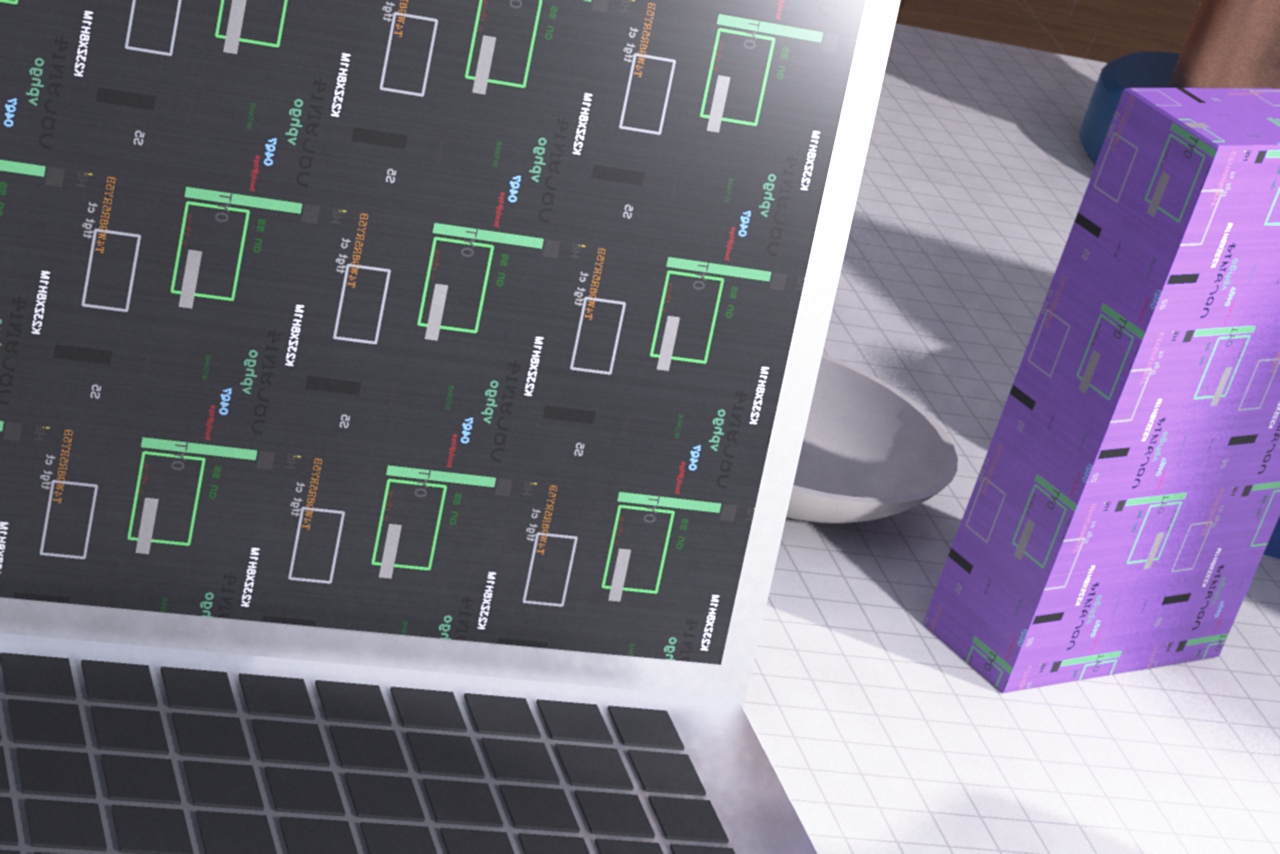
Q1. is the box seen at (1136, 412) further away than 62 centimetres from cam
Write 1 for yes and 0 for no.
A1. 1

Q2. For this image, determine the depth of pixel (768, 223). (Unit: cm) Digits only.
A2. 76.1

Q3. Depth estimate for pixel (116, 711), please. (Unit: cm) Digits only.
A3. 70.8

